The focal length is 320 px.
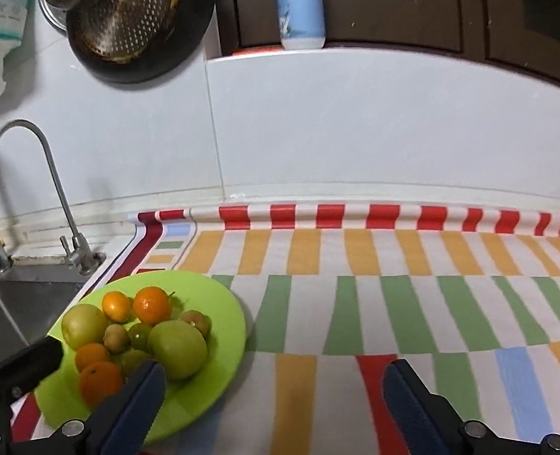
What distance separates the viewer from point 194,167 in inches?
17.96

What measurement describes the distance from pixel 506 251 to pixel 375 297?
23.4cm

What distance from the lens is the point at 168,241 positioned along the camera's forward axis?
46.4 centimetres

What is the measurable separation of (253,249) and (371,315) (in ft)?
0.603

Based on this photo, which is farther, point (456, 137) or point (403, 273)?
point (456, 137)

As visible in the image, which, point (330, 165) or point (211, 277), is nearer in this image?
point (211, 277)

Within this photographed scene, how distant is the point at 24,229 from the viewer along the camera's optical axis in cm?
52.8

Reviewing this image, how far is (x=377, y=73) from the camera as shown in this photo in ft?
1.208

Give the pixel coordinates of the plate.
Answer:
(227,329)

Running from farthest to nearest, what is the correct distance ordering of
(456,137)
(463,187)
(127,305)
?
(463,187) > (456,137) > (127,305)

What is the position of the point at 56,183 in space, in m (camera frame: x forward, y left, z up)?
(0.376, 0.316, 0.074)

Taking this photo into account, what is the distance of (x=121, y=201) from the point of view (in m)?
0.492

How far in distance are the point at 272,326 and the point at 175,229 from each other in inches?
10.34

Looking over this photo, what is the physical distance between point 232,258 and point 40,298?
31.9 cm

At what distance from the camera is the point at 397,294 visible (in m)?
0.319

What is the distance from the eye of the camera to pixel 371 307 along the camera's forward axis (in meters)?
0.306

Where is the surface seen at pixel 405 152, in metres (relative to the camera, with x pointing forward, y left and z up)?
(0.413, -0.172, 0.107)

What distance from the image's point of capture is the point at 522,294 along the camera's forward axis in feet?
0.965
